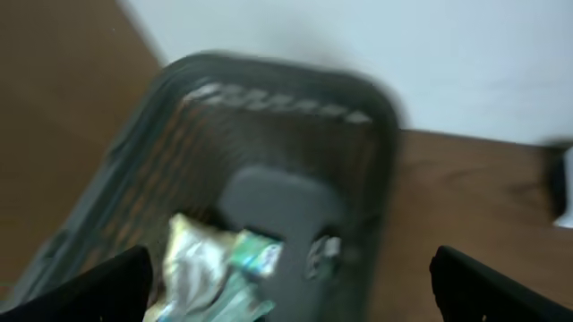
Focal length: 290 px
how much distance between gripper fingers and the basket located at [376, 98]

About 0.260 meters straight-line.

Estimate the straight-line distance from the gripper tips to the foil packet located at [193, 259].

It measures 0.348 meters.

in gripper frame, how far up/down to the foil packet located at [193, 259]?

Move 0.227 meters down.

